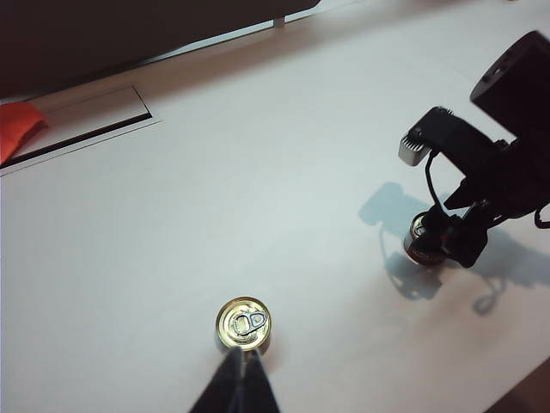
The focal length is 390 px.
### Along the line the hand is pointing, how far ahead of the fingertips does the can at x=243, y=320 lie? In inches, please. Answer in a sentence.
Ignoring sideways offset, the can at x=243, y=320 is ahead of the fingertips along the approach axis by 7.5 inches.

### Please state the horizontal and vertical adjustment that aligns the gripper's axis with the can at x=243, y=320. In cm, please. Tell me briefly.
Shift 2.7 centimeters to the left and 17.8 centimeters down.

